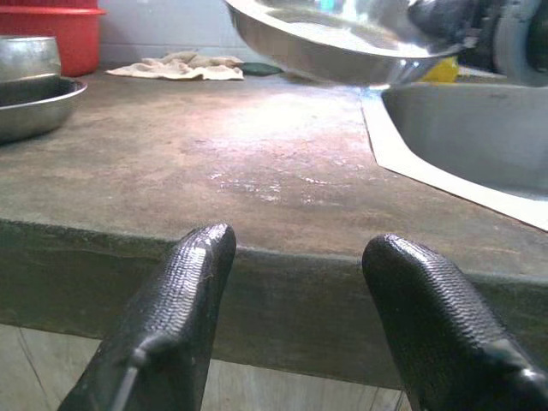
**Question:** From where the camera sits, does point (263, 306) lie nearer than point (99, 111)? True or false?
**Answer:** True.

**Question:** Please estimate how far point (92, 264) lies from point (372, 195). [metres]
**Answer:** Approx. 0.145 metres.

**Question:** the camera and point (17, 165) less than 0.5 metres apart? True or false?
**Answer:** True.

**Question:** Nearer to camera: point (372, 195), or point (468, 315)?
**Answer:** Point (468, 315).

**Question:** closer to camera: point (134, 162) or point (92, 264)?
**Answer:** Point (92, 264).

